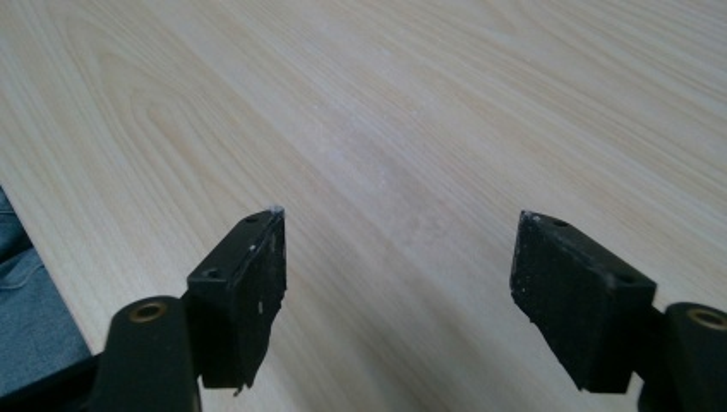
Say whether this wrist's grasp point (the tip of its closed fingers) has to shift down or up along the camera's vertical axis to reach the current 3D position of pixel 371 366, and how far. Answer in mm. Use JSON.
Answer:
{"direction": "down", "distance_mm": 49}

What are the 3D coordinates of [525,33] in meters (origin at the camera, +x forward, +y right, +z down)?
(0.196, 0.086, -0.091)

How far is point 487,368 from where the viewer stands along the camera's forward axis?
0.126 m

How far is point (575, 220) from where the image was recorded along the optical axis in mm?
148

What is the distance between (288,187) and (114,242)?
75 millimetres

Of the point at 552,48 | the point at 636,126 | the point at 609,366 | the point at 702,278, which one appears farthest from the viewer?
the point at 552,48

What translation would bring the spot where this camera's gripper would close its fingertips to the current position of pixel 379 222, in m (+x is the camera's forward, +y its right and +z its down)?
(0.039, -0.002, 0.000)

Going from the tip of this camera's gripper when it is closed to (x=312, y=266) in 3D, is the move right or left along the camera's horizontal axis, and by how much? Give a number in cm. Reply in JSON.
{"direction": "left", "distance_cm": 2.8}

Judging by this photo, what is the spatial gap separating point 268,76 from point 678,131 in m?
0.193

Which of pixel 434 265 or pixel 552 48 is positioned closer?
pixel 434 265

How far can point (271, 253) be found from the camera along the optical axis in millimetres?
86

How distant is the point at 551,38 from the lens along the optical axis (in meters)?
0.193

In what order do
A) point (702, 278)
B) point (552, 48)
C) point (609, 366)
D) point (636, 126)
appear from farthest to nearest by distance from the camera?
point (552, 48), point (636, 126), point (702, 278), point (609, 366)

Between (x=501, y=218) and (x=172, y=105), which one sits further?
(x=172, y=105)

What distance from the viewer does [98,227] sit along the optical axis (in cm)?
15.6

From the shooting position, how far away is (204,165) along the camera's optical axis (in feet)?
0.550

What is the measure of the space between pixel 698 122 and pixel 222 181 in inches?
8.42

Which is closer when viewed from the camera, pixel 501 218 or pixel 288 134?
pixel 501 218

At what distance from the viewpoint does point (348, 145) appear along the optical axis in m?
0.169

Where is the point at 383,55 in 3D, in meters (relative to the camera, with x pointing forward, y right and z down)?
(0.193, 0.011, -0.078)

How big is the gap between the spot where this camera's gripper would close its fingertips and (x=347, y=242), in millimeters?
40

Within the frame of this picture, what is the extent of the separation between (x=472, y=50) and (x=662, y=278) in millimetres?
132

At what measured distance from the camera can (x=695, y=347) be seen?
5.5cm

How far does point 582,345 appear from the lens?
0.072m

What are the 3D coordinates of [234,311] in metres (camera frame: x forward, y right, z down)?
(0.067, -0.023, 0.019)

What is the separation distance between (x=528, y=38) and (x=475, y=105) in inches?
2.17

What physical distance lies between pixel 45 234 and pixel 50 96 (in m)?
0.081
